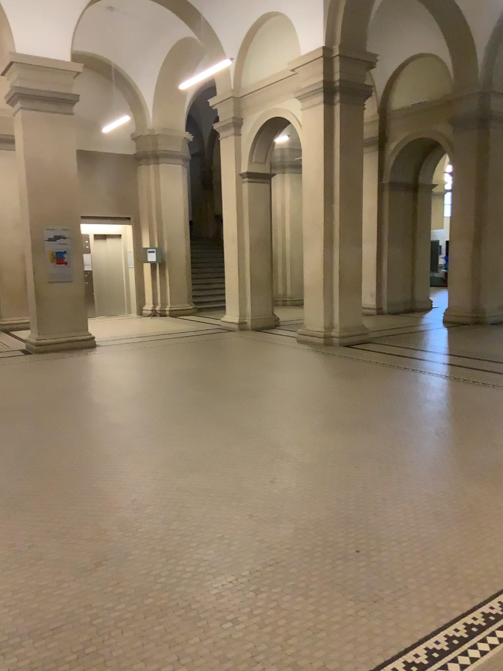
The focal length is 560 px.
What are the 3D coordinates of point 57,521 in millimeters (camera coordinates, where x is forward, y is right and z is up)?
(3256, -1129, -1133)

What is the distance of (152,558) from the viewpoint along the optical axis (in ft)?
9.34

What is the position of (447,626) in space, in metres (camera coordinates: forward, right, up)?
(2.28, 0.81, -1.22)

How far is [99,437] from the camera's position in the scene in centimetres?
471

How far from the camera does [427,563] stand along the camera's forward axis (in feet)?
9.03

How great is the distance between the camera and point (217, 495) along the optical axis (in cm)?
358

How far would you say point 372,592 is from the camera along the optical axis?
2529 mm

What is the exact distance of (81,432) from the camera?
4.85m

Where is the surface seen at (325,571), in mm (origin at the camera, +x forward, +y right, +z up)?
(2701, 362, -1181)

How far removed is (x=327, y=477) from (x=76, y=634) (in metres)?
2.00

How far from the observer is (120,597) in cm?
253

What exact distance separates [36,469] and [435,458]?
292 cm

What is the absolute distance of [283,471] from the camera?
395 centimetres

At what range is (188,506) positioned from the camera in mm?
3438

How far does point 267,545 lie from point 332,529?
0.40 metres
